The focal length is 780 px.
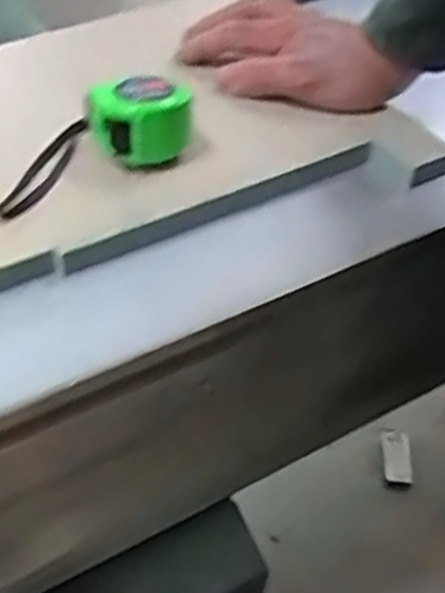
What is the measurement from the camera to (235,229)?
538 millimetres

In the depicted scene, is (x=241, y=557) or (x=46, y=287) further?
(x=241, y=557)

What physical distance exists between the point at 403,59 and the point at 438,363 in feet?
0.879

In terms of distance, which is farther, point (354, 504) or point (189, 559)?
point (354, 504)

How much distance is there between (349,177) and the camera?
22.78 inches

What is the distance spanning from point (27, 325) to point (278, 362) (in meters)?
0.182

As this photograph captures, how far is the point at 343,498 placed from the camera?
1354 mm

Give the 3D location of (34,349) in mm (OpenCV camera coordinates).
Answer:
(-116, 33, 470)

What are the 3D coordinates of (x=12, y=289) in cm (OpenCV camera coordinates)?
(-12.5, -0.4, 45.7)

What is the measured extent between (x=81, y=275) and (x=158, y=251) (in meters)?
0.055

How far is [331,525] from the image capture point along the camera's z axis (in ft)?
4.327

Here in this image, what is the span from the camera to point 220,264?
1.763 ft

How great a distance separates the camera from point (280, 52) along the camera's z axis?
0.617 metres

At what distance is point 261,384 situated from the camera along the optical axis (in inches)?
22.05

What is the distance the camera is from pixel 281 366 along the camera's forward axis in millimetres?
559

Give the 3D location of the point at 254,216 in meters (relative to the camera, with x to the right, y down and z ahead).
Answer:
(0.020, -0.053, 0.543)

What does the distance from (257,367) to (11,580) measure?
0.232 meters

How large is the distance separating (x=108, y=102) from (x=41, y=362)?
18.1cm

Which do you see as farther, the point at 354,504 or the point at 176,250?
the point at 354,504

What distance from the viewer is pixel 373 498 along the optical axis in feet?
4.501

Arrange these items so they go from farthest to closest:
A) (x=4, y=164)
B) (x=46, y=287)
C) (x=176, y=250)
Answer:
(x=4, y=164) → (x=176, y=250) → (x=46, y=287)

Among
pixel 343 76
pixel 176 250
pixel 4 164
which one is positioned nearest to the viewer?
pixel 176 250

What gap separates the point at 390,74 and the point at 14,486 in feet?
1.288
